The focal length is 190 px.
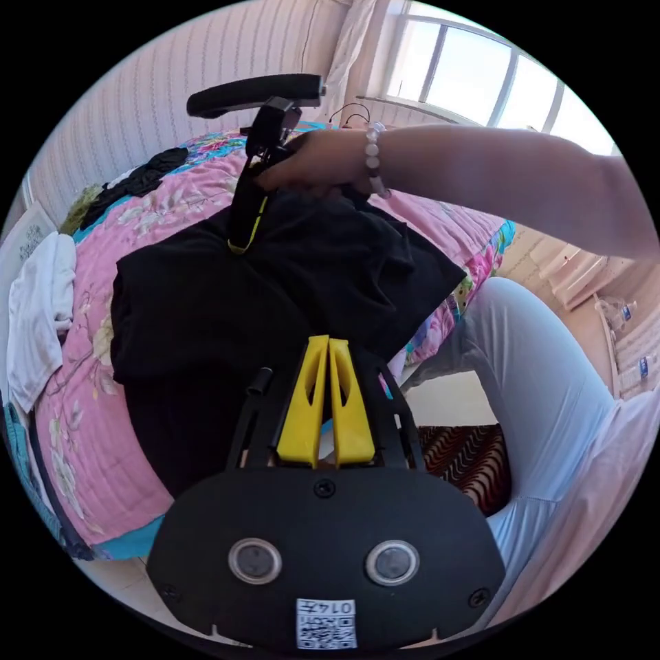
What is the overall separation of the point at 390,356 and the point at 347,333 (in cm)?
6.2

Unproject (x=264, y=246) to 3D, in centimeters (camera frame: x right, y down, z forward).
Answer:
(-9.0, -12.0, 23.3)

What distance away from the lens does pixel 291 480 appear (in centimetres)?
4.7

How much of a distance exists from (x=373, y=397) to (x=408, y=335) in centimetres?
17.3

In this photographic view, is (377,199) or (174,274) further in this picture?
(377,199)

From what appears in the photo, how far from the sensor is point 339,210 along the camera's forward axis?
253 millimetres

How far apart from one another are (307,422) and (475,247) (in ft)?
1.651

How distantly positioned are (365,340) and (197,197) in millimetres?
497

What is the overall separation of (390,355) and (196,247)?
1.047 feet

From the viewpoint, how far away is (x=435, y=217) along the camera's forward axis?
1.115 feet

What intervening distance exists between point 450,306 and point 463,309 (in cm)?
7.4

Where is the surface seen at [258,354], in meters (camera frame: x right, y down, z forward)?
(-0.072, 0.018, 0.181)

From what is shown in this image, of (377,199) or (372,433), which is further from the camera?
(377,199)

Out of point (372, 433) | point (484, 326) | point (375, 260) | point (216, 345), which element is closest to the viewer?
point (372, 433)

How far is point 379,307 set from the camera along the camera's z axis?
0.745 feet

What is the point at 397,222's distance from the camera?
286mm

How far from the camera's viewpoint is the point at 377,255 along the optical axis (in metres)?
0.239

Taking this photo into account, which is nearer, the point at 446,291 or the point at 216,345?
the point at 216,345

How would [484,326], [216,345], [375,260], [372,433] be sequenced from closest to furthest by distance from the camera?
[372,433]
[216,345]
[375,260]
[484,326]

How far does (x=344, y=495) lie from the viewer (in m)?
0.043

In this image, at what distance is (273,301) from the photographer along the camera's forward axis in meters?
0.203

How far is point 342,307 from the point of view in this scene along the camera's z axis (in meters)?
0.216

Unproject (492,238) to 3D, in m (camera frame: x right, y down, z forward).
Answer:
(0.463, -0.280, 0.397)
